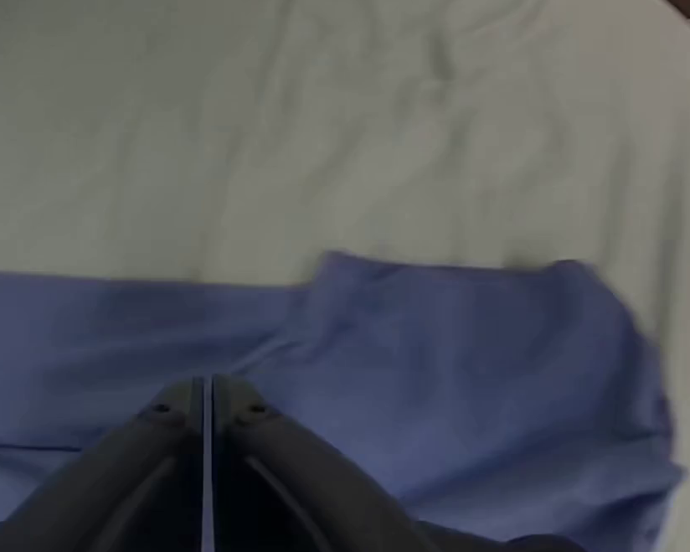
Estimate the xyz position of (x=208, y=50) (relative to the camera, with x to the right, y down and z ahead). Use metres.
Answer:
(-0.109, -0.189, 0.355)

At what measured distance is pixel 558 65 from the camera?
35.8cm

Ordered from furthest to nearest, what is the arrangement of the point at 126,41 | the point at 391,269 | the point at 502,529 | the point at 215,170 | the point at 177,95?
1. the point at 126,41
2. the point at 177,95
3. the point at 215,170
4. the point at 391,269
5. the point at 502,529

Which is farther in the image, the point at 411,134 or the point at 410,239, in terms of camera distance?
the point at 411,134

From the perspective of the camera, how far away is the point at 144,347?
0.223 metres

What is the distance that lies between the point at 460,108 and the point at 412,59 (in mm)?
64

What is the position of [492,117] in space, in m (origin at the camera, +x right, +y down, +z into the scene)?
(0.109, -0.105, 0.321)

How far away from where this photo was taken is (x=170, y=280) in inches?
9.77

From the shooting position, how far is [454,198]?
0.285 m

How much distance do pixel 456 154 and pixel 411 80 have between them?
7.8 cm

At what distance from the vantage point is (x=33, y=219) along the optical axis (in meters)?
0.262

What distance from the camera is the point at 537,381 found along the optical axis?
0.736ft

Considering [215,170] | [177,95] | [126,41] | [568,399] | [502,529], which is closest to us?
[502,529]

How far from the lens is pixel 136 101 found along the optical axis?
32.1 cm

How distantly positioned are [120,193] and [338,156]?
0.144 meters

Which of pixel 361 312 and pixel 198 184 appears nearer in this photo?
pixel 361 312

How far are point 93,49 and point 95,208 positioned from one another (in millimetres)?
203

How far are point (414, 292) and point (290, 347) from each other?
0.070 m

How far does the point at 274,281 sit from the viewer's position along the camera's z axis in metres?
0.252

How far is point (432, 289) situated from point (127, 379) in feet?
0.522

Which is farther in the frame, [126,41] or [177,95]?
[126,41]

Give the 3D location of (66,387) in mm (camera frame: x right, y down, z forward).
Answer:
(-134, 61, 207)

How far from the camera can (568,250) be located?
0.885 ft
